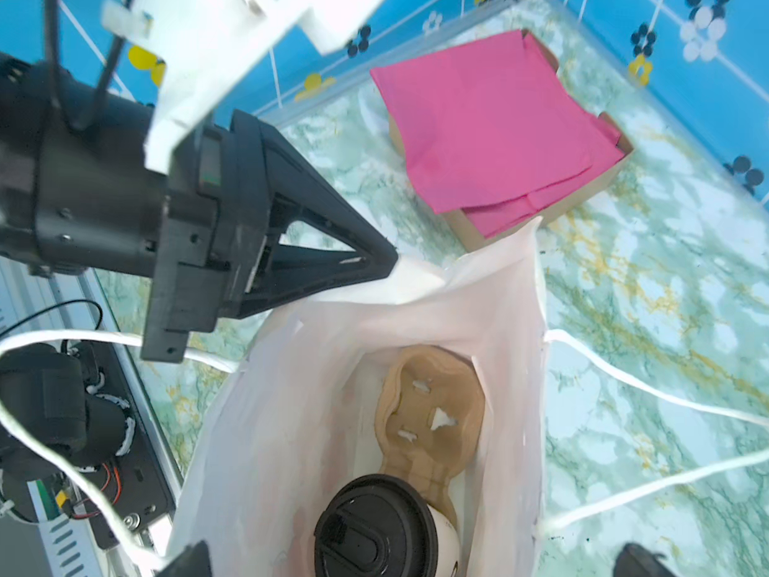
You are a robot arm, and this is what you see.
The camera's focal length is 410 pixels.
the black lid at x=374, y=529 is the destination; in depth from the camera, the brown cup carrier goes closer
The answer for where the brown cup carrier is vertically in the image relative to the black lid is up.
Compared with the jaws, the brown cup carrier is further to the right in the image.
